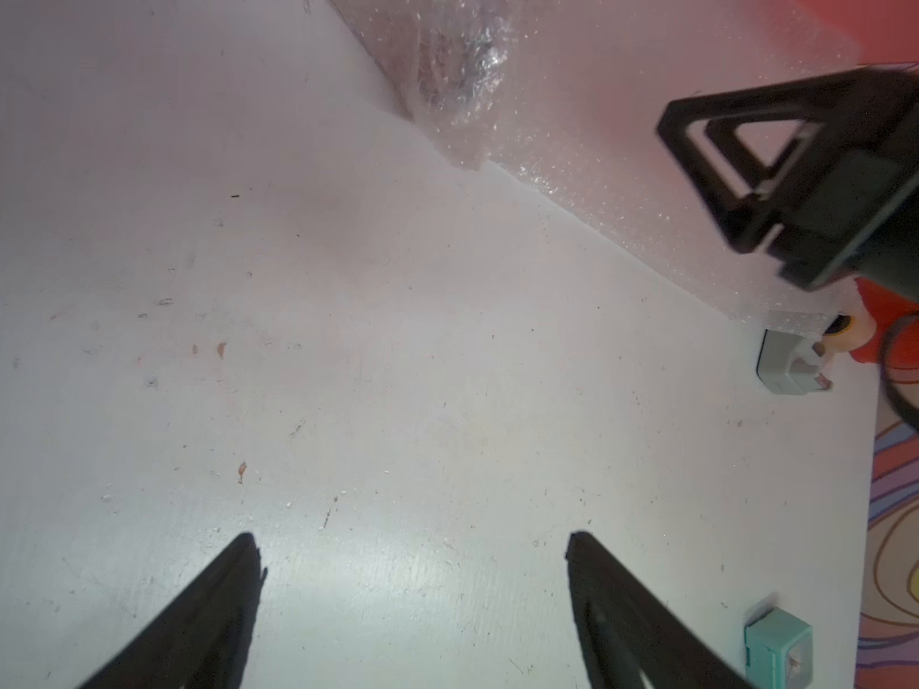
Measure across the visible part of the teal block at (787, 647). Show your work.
Actual size ≈ 6.5 cm
Edge pixels: (745, 647), (813, 647)
Size in the image = 813 - 745 = 68 px
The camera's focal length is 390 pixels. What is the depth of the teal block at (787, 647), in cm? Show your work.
Depth = focal length × actual size / size in the image = 390 × 6.5 / 68 = 37.3 cm
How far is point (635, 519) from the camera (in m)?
0.328
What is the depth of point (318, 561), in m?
0.225
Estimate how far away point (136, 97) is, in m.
0.191
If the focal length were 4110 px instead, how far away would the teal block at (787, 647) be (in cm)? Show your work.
Depth = focal length × actual size / size in the image = 4110 × 6.5 / 68 = 392.9 cm
